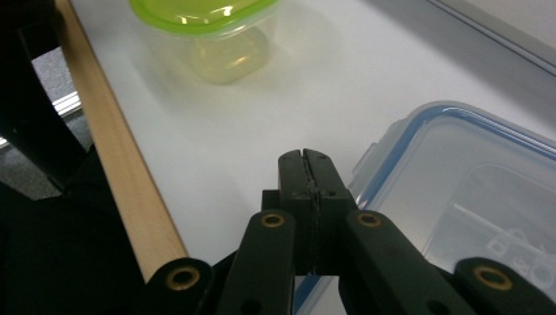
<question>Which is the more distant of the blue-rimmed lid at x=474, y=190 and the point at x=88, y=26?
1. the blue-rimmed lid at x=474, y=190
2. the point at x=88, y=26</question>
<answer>2. the point at x=88, y=26</answer>
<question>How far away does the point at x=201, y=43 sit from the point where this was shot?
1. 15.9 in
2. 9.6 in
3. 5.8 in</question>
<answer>2. 9.6 in</answer>
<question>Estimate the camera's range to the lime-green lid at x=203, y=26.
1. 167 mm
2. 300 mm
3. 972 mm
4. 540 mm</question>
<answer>1. 167 mm</answer>
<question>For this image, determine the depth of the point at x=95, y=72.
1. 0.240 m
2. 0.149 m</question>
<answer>1. 0.240 m</answer>
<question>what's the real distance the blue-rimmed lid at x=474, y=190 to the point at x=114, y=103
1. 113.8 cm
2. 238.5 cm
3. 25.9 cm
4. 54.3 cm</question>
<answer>3. 25.9 cm</answer>
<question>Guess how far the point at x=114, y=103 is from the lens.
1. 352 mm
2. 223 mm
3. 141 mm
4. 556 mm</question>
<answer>2. 223 mm</answer>
